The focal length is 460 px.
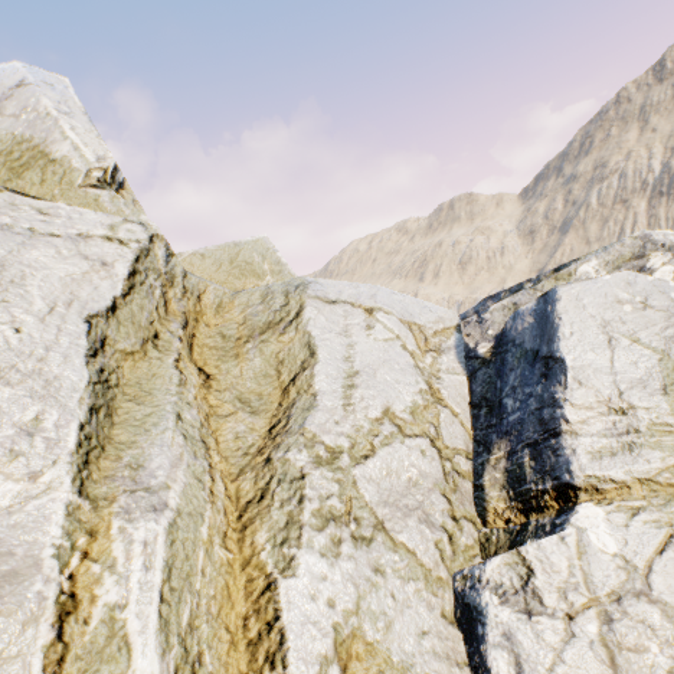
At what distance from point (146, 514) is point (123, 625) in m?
0.86

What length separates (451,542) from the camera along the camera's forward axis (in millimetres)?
5156

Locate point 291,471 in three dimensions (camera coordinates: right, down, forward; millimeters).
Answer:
(-470, 1456, 4837)

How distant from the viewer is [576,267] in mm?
7662

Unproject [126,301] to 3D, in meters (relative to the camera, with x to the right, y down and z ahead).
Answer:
(-2.41, -0.37, 5.61)

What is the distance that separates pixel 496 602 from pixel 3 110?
9.11m

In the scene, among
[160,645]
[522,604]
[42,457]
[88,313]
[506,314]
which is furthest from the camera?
[506,314]

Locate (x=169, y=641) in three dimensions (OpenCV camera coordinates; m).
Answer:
(-1.20, 2.21, 3.21)

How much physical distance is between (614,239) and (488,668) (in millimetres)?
68630

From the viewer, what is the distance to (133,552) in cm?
341

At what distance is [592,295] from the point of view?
602 centimetres

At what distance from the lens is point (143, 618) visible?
10.2ft

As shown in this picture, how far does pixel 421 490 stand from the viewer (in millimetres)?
5535

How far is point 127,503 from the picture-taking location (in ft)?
12.6

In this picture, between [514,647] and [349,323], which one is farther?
[349,323]

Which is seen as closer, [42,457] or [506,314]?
[42,457]

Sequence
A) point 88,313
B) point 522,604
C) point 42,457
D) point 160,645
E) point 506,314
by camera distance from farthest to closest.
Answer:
point 506,314 → point 88,313 → point 522,604 → point 42,457 → point 160,645

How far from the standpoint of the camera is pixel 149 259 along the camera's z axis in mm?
6257

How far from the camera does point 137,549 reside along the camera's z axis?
3432 mm

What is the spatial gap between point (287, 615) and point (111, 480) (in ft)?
6.26

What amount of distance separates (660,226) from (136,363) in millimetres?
66779

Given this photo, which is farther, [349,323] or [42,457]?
[349,323]

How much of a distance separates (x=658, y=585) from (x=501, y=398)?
3186mm
